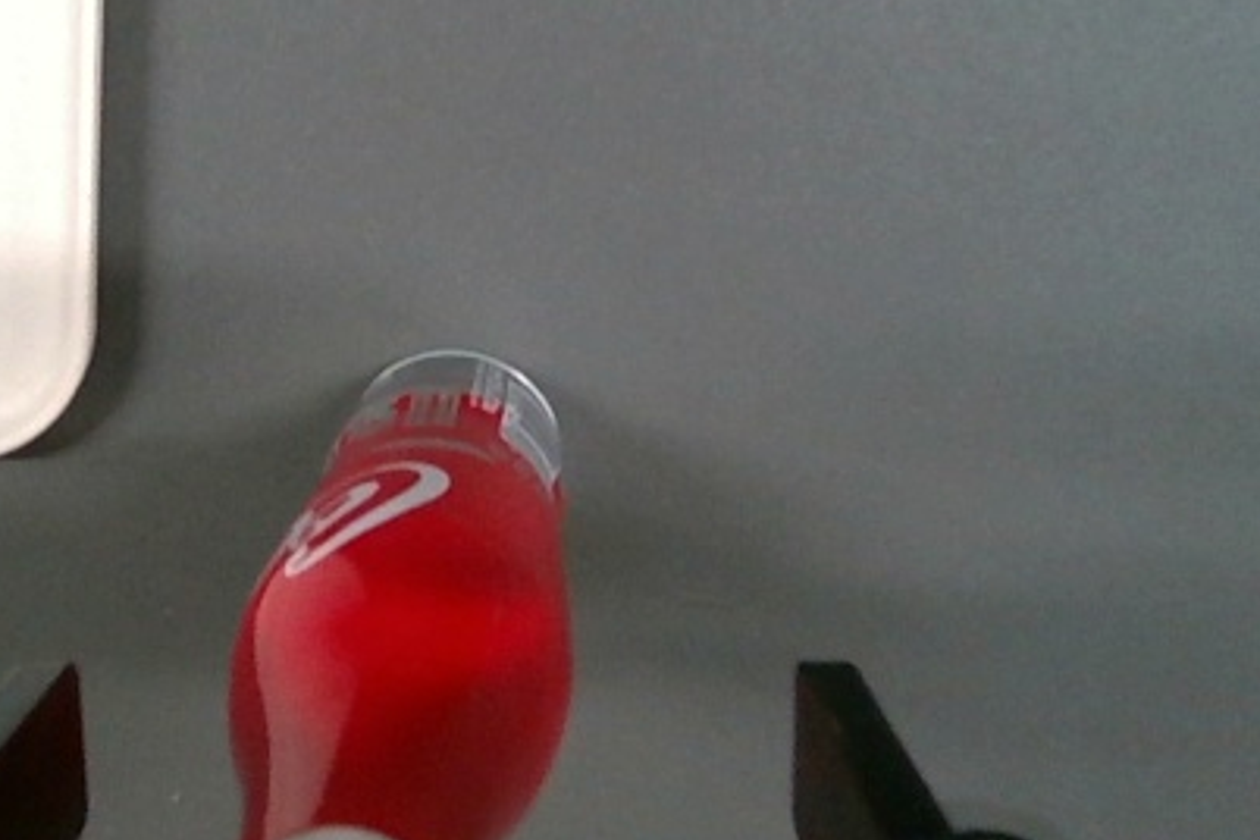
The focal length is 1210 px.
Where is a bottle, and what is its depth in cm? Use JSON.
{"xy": [399, 694], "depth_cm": 14.2}
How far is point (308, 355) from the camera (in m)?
0.28
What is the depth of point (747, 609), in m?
0.29
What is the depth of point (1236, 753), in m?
0.30
